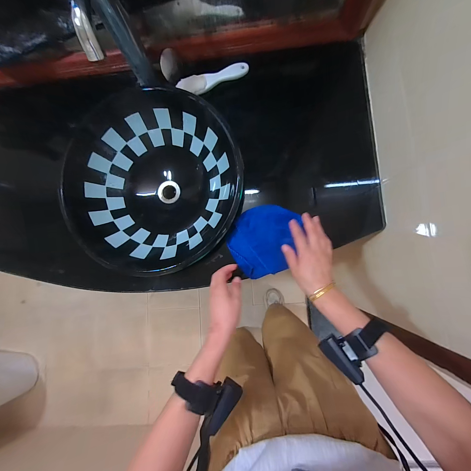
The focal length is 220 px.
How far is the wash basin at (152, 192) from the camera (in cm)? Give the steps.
Endpoints: (150, 88), (150, 276)
Real span ≈ 45.4 cm
Span in the image = 276 - 88 = 188 px
Depth = focal length * real span / span in the image = 220 * 45.4 / 188 = 53.1 cm
